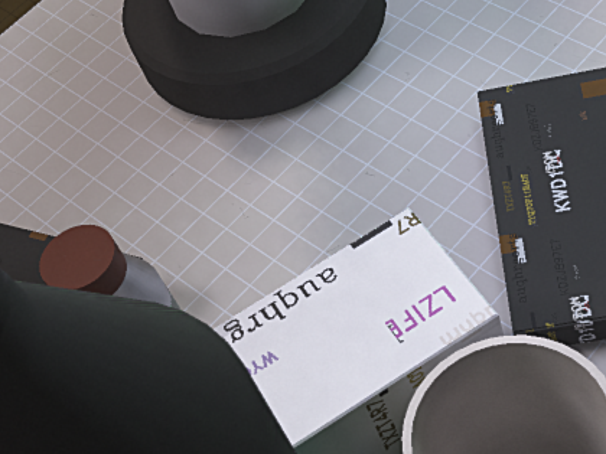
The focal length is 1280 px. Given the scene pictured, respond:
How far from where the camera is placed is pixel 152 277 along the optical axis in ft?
1.678

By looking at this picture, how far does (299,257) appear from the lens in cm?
59.7

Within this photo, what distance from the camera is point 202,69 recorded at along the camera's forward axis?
0.637 m

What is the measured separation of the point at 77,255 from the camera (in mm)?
491

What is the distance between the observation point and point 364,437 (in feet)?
1.477
